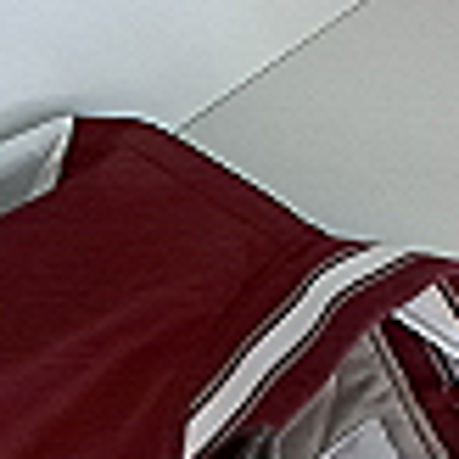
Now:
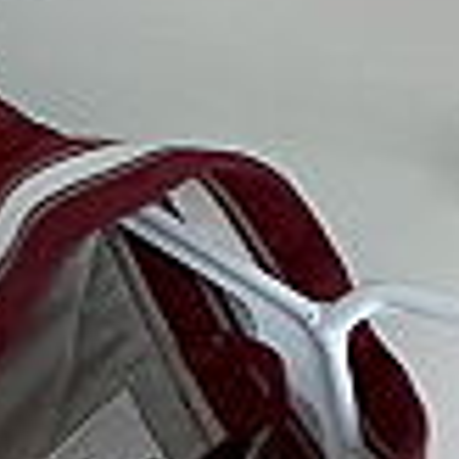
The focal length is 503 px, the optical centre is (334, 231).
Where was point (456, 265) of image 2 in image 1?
out of view
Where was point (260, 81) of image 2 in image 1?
[448, 168]
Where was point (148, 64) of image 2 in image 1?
[358, 152]
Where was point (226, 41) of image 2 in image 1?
[420, 135]
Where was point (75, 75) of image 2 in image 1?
[302, 159]
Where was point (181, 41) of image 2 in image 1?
[384, 134]
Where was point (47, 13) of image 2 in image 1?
[280, 110]
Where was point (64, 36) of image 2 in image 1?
[293, 128]
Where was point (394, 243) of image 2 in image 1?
out of view
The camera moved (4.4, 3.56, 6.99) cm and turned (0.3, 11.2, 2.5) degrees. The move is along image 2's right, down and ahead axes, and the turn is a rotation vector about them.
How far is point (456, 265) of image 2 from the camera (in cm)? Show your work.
Match in image 1: out of view, so can't triangulate
Depth ≈ 22.5 cm
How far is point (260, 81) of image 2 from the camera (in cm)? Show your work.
Match in image 1: (448, 168)
Lens distortion: small
Without the rotation = (448, 168) rotated by (-0.3, -11.2, -2.5) degrees = (345, 169)
Parallax in y = 169 − 81 = 88 px
Pixels from centre = 169 − 231 = -62 px
Depth = (focal length × move down − pixels from centre × move ahead) / parallax = (503 × 3.56 − (-62) × 6.99) / 88 = (1790.68 − (-433.38)) / 88 = 2224.06 / 88 = 25.3 cm
